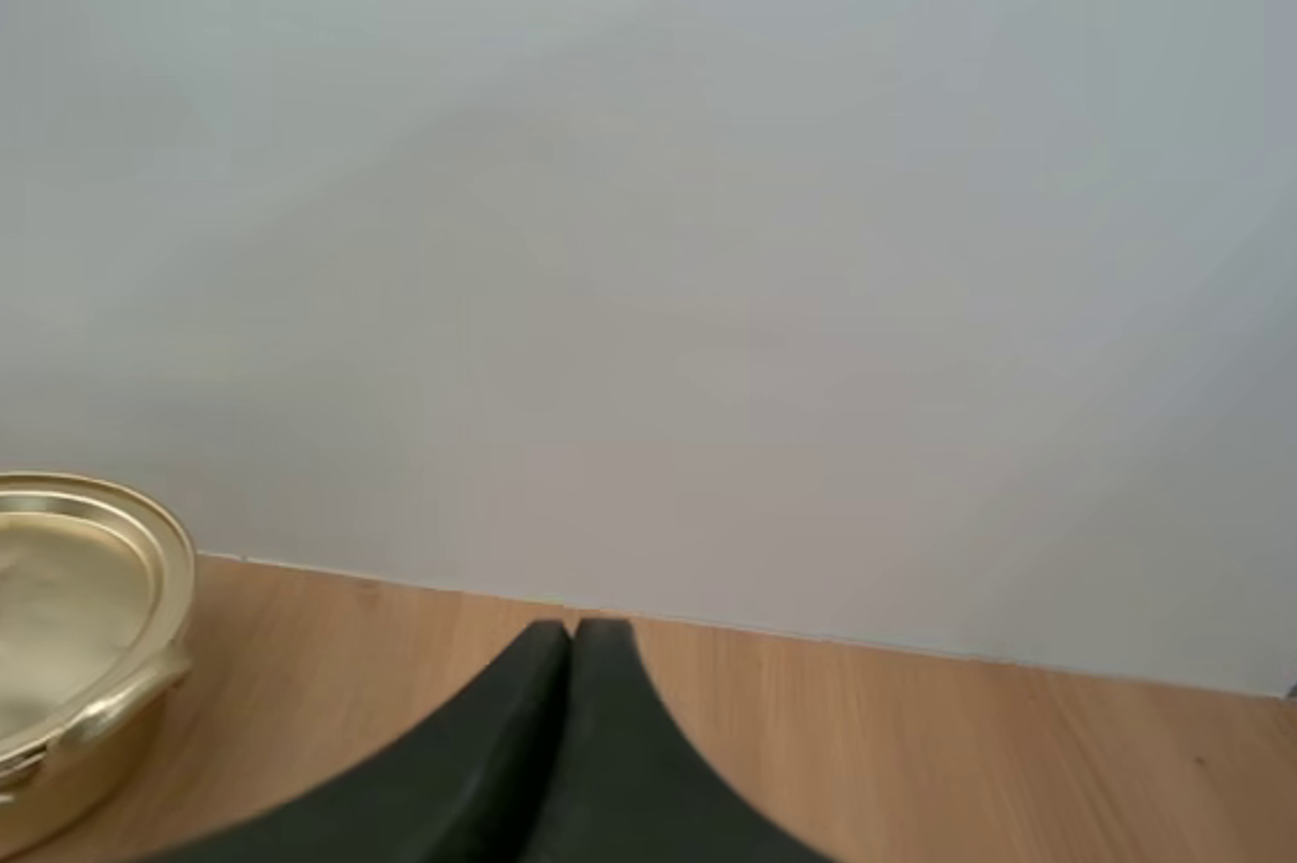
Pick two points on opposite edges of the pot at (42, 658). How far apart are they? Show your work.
Physical span ≈ 15.0 cm
Opposite edges: (65, 476), (65, 831)
Span in the image = 831 - 476 = 355 px
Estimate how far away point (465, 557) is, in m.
0.479
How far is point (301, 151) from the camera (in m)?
0.365
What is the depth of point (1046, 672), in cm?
50.8
